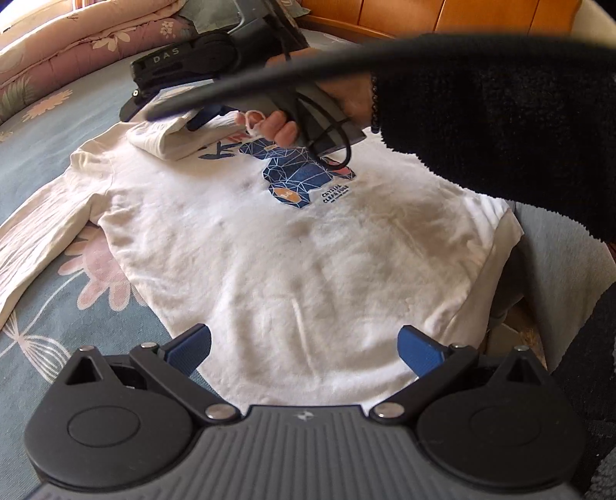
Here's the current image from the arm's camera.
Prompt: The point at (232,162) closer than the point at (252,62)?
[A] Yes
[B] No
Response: B

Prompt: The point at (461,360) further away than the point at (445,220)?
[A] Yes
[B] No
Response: B

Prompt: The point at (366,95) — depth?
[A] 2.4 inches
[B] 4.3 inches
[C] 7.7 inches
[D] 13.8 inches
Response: C

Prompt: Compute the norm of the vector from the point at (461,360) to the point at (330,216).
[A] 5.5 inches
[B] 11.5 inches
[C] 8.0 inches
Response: C

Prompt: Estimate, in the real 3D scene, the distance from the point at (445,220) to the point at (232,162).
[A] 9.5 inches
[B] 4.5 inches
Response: A

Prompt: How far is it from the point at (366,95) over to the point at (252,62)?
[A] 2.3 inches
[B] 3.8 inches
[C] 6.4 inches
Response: B

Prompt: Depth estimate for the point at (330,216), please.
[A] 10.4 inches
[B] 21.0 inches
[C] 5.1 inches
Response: A

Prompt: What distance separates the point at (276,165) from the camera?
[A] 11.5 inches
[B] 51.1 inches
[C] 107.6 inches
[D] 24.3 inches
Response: A

